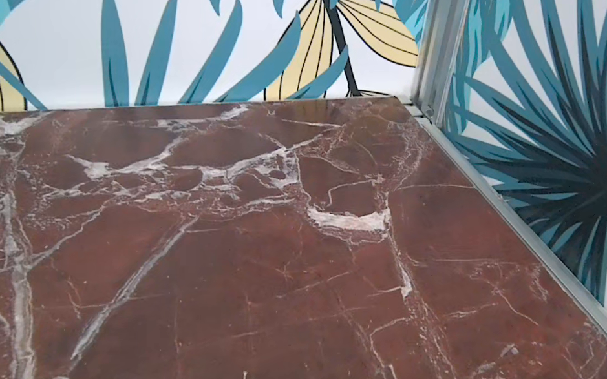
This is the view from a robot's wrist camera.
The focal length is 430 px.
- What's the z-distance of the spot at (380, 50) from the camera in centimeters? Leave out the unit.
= 52.5
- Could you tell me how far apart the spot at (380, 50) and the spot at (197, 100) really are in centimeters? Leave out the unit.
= 21.9
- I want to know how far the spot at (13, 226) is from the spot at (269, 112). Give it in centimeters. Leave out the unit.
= 23.1
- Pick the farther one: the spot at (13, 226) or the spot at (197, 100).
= spot at (197, 100)
